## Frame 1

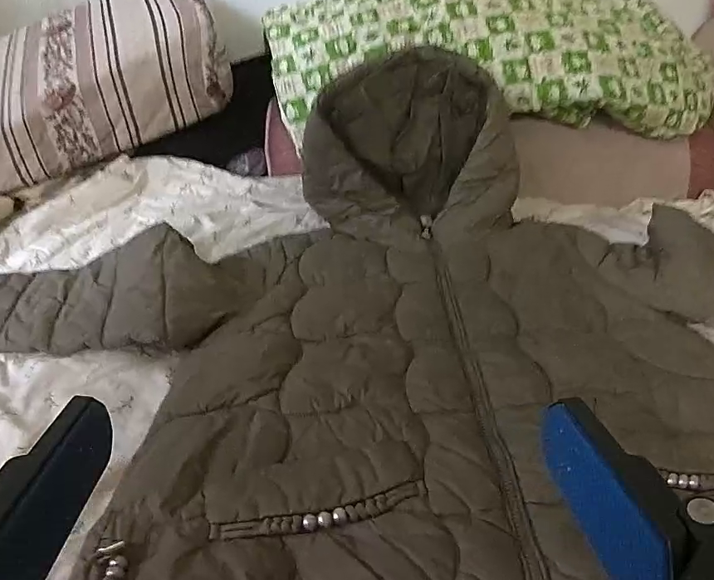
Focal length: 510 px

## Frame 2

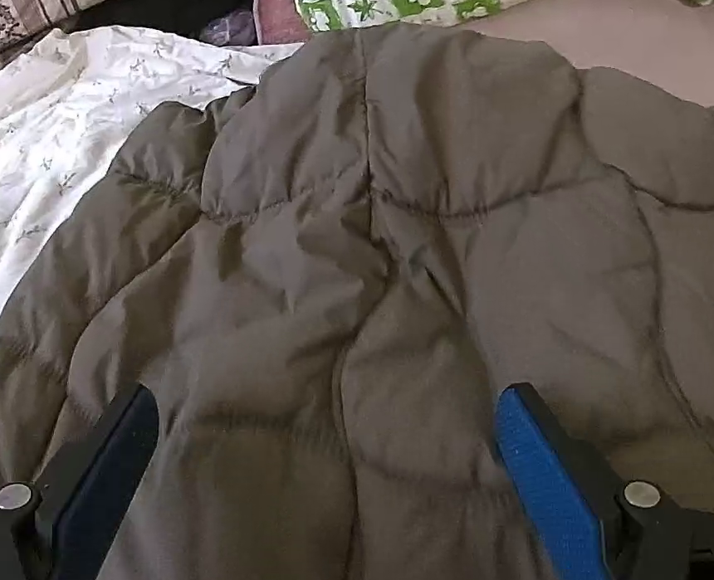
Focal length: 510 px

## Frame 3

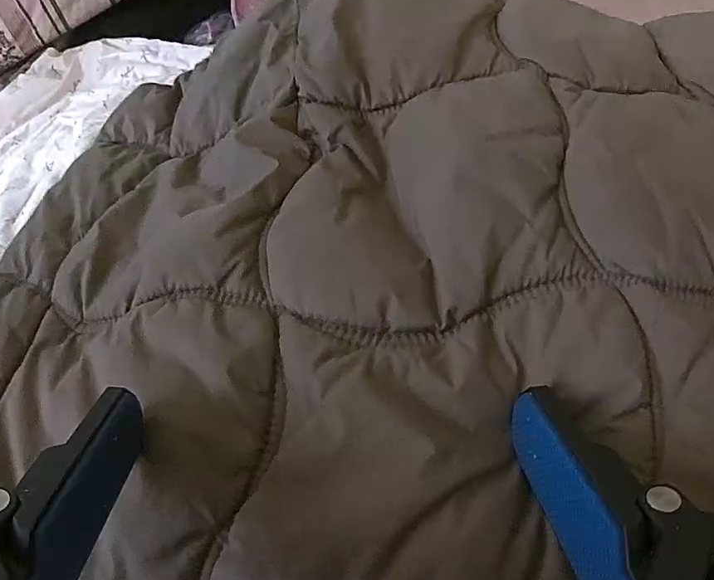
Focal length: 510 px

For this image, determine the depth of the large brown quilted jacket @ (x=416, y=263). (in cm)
Its depth is about 14.6 centimetres.

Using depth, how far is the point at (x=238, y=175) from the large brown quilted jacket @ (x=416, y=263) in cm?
About 7.9 centimetres.

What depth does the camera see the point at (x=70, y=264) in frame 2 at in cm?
The depth is 17.7 centimetres.

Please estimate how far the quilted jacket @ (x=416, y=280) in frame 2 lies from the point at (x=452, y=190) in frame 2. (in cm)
My estimate is 3.9 centimetres.

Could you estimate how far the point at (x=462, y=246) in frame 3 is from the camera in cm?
Estimated at 14.6 centimetres.

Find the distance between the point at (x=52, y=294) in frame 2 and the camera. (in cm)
I'd say 16.7 centimetres.

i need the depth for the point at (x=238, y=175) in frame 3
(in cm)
Approximately 18.3 centimetres.

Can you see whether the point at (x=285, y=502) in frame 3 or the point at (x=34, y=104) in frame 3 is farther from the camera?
The point at (x=34, y=104) in frame 3, it's more distant.

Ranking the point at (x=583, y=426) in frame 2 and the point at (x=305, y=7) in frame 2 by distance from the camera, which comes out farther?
I think the point at (x=305, y=7) in frame 2.

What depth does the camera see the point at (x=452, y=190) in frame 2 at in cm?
About 17.5 centimetres from the camera.

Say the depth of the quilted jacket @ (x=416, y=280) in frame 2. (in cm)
It's about 15.6 centimetres away.

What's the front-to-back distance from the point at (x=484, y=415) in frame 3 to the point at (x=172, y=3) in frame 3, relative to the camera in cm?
It's 42.7 centimetres deeper.

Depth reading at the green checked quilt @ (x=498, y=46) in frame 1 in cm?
It's about 64.3 centimetres away.

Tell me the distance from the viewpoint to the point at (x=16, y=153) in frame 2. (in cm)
The depth is 39.4 centimetres.

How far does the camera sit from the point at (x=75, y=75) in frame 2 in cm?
It's roughly 47.6 centimetres from the lens.

